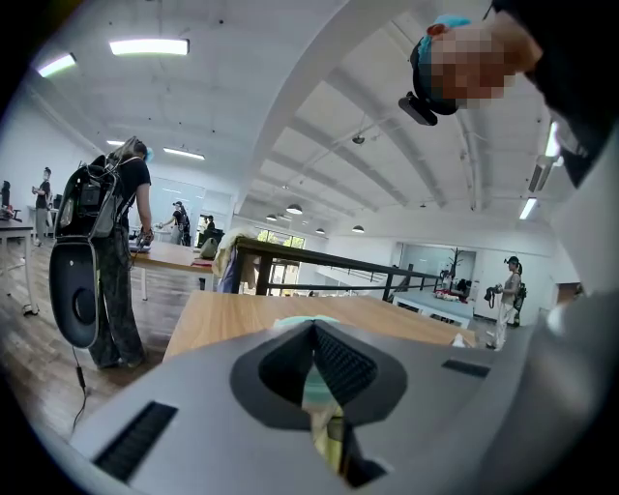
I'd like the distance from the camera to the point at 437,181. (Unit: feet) About 9.8 feet.
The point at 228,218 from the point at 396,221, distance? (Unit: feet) About 20.3 feet.
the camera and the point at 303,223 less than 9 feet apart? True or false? False.
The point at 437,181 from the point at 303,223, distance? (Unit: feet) About 16.7 feet.
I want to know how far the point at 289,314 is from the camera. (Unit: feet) About 1.8 feet.
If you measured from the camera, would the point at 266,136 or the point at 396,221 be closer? The point at 266,136.
